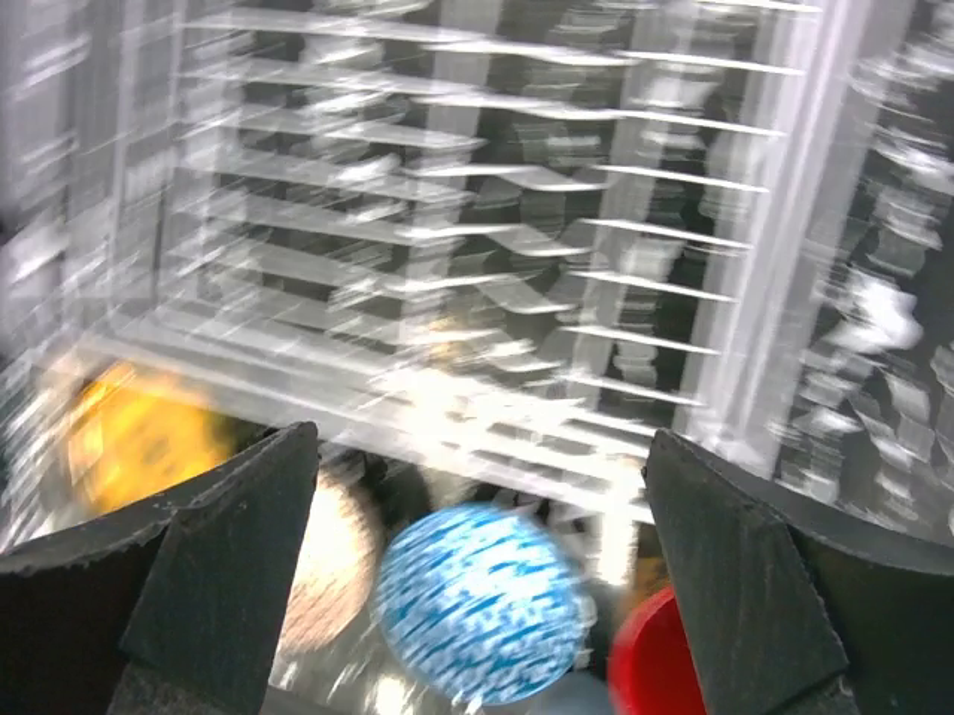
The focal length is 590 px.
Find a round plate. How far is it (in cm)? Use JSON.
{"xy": [479, 596], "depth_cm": 31.4}
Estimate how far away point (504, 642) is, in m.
0.310
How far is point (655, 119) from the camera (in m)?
0.333
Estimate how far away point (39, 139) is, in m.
0.455
